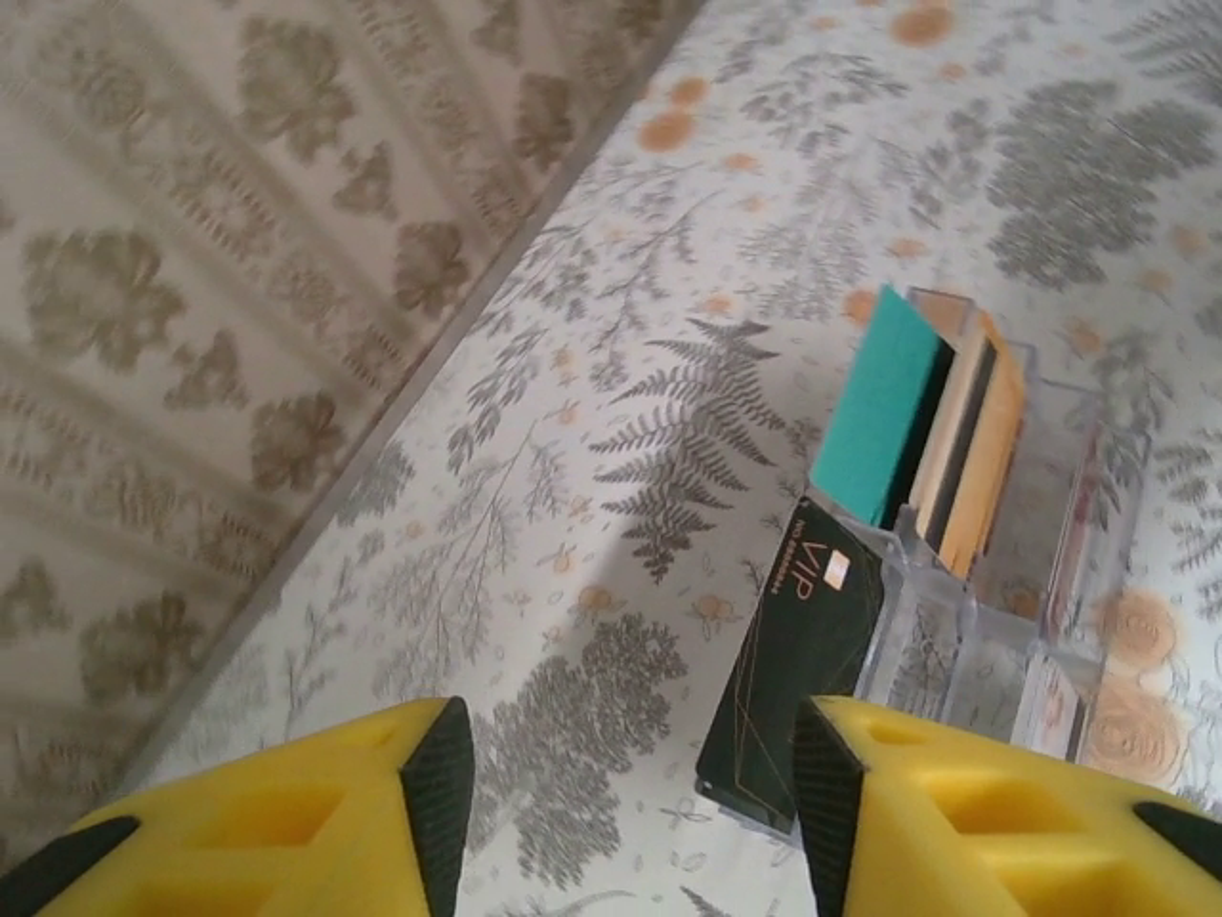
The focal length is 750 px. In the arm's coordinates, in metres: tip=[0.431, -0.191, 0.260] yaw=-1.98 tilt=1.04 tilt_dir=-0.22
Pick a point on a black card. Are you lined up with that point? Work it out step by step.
Black card: at (802, 661)
Spot straight below the gripper: (785, 833)
Gap right in the image ≈ 0.011 m
Gap up in the image ≈ 0.046 m
Image right, in the arm's axes = (cos(yaw), sin(yaw)) = (cos(-1.98), sin(-1.98)) = (-0.398, -0.917)
Image up, in the arm's axes = (-sin(yaw), cos(yaw)) = (0.917, -0.398)
Move = gap right · image right + gap up · image up = 0.011 · (-0.398, -0.917) + 0.046 · (0.917, -0.398) = (0.038, -0.028) m
Goal = tip + move = (0.431, -0.191) + (0.038, -0.028) = (0.469, -0.219) m
Distance to move = √(0.038² + (-0.028)²) = 0.047 m
Lined up (within 0.02 m)? 0.047 ≥ 0.02, so no
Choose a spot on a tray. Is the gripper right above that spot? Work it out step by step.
Tray: at (993, 650)
Spot straight below the gripper: (785, 833)
Gap right in the image ≈ 0.081 m
Gap up in the image ≈ 0.073 m
Image right, in the arm's axes = (cos(yaw), sin(yaw)) = (cos(-1.98), sin(-1.98)) = (-0.398, -0.917)
Image up, in the arm's axes = (-sin(yaw), cos(yaw)) = (0.917, -0.398)
Move = gap right · image right + gap up · image up = 0.081 · (-0.398, -0.917) + 0.073 · (0.917, -0.398) = (0.035, -0.103) m
Goal = tip + move = (0.431, -0.191) + (0.035, -0.103) = (0.466, -0.294) m
Distance to move = √(0.035² + (-0.103)²) = 0.109 m
Lined up (within 0.02 m)? 0.109 ≥ 0.02, so no
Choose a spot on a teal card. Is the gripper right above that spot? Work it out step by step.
Teal card: at (883, 404)
Spot straight below the gripper: (785, 833)
Gap right in the image ≈ 0.051 m
Gap up in the image ≈ 0.134 m
Image right, in the arm's axes = (cos(yaw), sin(yaw)) = (cos(-1.98), sin(-1.98)) = (-0.398, -0.917)
Image up, in the arm's axes = (-sin(yaw), cos(yaw)) = (0.917, -0.398)
Move = gap right · image right + gap up · image up = 0.051 · (-0.398, -0.917) + 0.134 · (0.917, -0.398) = (0.103, -0.100) m
Goal = tip + move = (0.431, -0.191) + (0.103, -0.100) = (0.534, -0.291) m
Distance to move = √(0.103² + (-0.100)²) = 0.144 m
Lined up (within 0.02 m)? 0.144 ≥ 0.02, so no
